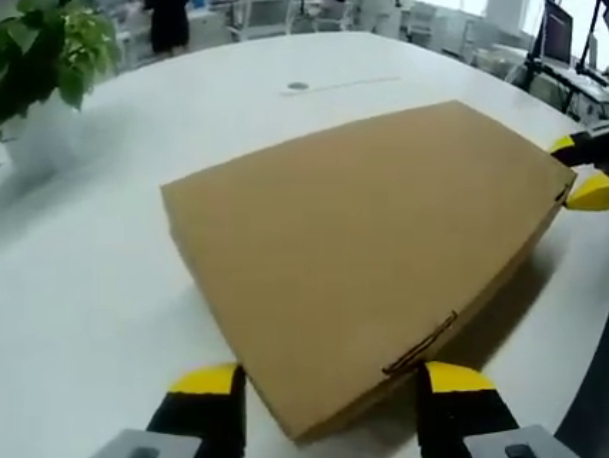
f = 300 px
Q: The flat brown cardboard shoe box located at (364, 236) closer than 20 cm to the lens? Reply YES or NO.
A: YES
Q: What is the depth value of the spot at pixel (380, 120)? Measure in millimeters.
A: The spot at pixel (380, 120) sits about 211 mm away.
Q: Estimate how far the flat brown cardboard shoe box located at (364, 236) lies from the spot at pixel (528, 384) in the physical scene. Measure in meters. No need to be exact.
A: Estimated: 0.18 m.
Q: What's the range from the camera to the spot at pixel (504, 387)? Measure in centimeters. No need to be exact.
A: Looks like 16 cm.
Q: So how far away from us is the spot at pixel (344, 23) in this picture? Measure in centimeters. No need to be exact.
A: The camera is 282 cm from the spot at pixel (344, 23).
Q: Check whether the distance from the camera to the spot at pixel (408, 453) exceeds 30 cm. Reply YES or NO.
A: NO
